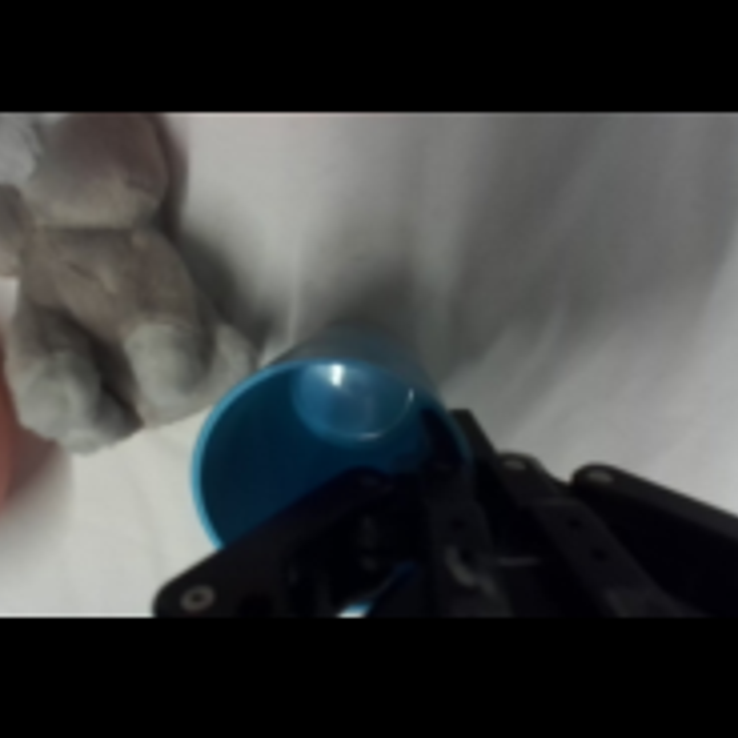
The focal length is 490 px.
Next: the spot at pixel (50, 451) or the spot at pixel (715, 282), which is closer to the camera? Answer in JSON.

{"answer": "spot at pixel (715, 282)"}

Depth reading at the spot at pixel (26, 563)? Give it in metres. Answer in JSON.

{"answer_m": 0.266}

Distance of the spot at pixel (391, 322) from the lens? Give it in metres. Answer in JSON.

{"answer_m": 0.196}

Determine whether the spot at pixel (250, 371) or the spot at pixel (631, 423) is closer to the camera. Answer in JSON.

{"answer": "spot at pixel (250, 371)"}

How far away does the spot at pixel (663, 431) sit from the point where this was shot? Give it in metres. Answer in JSON.

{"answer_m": 0.202}

dist the spot at pixel (391, 322) to the spot at pixel (631, 423)? Give it in metres. Answer in JSON.

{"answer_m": 0.109}

